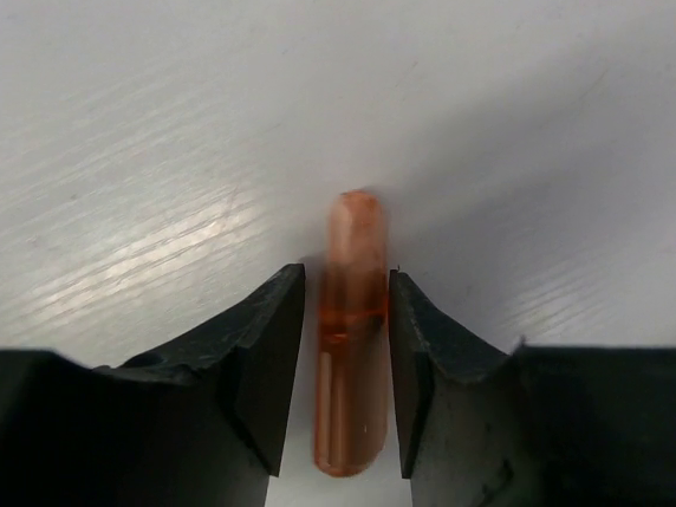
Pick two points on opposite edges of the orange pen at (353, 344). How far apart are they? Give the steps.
Real span ≈ 8.8 cm
Opposite edges: (348, 475), (359, 190)
Span in the image = √((359 − 348)² + (475 − 190)²) = 285 px
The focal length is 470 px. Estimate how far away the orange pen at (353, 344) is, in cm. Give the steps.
Depth = focal length × real span ÷ span in the image = 470 × 8.8 ÷ 285 = 14.5 cm
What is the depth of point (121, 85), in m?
0.14
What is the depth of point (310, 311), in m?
0.15
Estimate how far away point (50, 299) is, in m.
0.14
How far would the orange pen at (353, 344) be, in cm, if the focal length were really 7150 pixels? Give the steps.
Depth = focal length × real span ÷ span in the image = 7150 × 8.8 ÷ 285 = 220.8 cm
